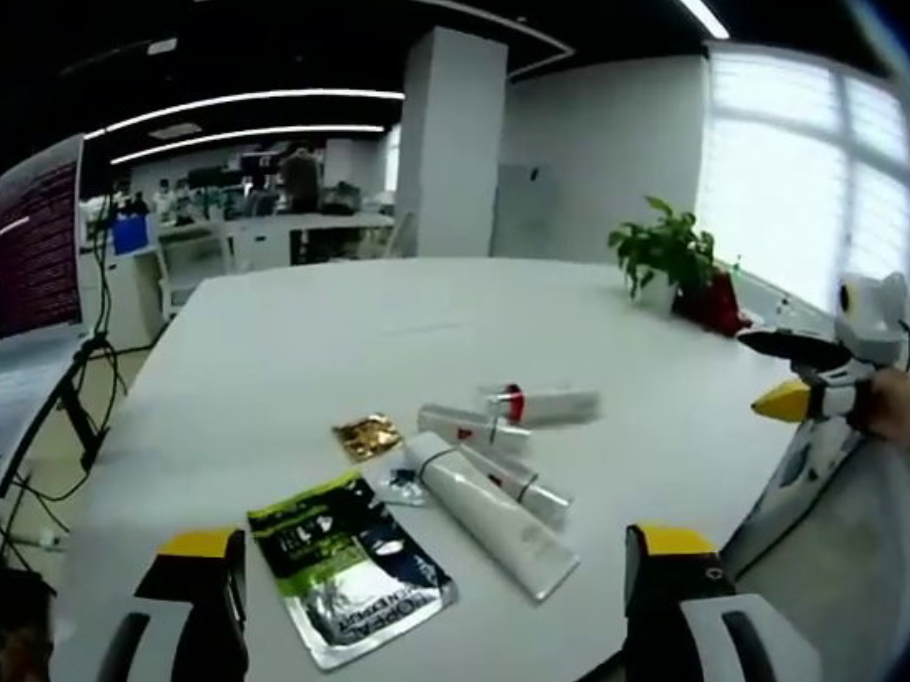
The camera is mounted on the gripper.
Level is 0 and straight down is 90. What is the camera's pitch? Around 24°.
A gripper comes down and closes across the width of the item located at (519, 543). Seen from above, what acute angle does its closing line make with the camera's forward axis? Around 45°.
